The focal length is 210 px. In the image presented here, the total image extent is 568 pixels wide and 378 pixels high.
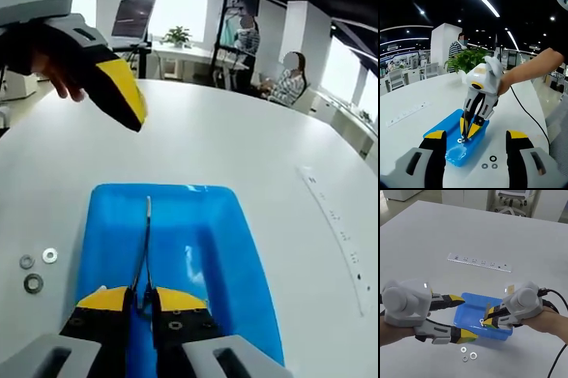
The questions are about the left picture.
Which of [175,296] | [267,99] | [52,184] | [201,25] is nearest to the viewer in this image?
[175,296]

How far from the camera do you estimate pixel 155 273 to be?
0.532ft

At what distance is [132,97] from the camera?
4.17 inches

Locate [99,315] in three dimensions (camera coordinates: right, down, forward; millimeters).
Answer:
(-34, 54, 68)

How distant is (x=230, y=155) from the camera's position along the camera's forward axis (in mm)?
333

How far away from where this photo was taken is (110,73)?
0.097 m

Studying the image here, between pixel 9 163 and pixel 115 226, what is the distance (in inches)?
8.33

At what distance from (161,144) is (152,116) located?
4.31 inches

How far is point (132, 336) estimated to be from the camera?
0.388ft

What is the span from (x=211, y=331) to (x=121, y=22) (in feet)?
3.435

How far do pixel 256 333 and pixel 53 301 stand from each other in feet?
0.516

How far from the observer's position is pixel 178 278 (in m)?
0.163

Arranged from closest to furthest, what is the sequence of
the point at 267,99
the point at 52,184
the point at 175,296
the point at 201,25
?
1. the point at 175,296
2. the point at 52,184
3. the point at 267,99
4. the point at 201,25

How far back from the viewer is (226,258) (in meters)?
0.170

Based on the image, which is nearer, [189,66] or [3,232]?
[3,232]

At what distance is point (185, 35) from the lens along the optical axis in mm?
2394

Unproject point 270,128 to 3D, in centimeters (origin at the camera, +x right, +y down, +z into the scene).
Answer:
(21.8, -15.6, 49.1)

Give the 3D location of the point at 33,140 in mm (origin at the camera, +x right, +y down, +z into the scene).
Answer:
(-257, -87, 265)

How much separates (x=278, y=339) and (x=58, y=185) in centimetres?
26.3

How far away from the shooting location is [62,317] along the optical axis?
4.42 inches

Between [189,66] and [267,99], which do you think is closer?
[267,99]

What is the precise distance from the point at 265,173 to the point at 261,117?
29.4 centimetres

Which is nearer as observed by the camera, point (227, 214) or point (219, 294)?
point (219, 294)
